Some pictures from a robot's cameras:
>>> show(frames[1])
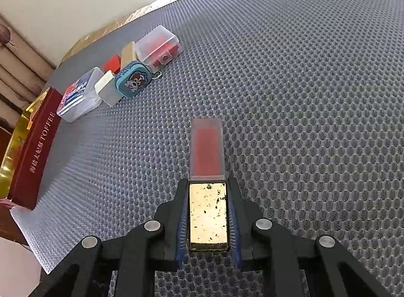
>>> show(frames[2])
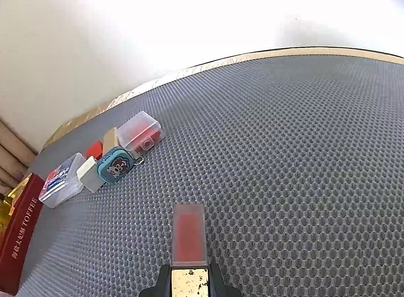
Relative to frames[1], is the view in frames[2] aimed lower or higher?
Higher

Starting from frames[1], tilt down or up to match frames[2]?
Up

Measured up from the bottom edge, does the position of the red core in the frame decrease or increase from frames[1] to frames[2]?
Decrease

